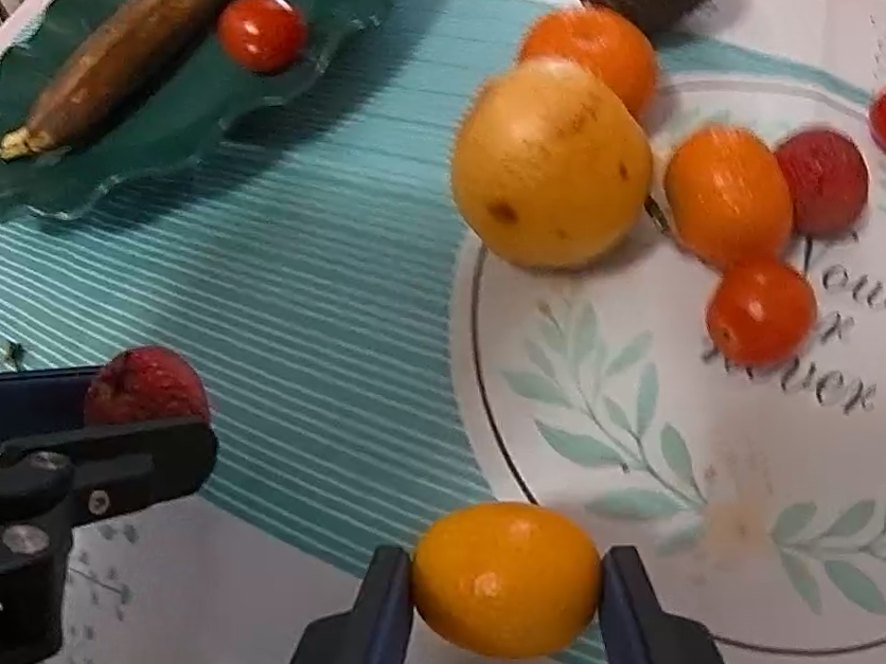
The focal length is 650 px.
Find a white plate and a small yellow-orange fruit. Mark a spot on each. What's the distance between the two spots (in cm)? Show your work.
White plate: pixel (768, 514), depth ≈ 15.4 cm
Small yellow-orange fruit: pixel (504, 579), depth ≈ 10.4 cm
Offset in the image plane ≈ 6.7 cm
Depth offset = 15.4 − 10.4 = 5.0 cm
Total distance = √(offset in the image plane² + depth offset²) = √(6.7² + 5.0²) = 8.4 cm
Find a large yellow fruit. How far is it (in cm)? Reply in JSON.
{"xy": [551, 161], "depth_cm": 14.3}
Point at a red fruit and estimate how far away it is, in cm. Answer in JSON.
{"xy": [824, 178], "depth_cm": 16.3}
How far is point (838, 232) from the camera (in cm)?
18.4
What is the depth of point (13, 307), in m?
0.20
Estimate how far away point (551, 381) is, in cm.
17.3
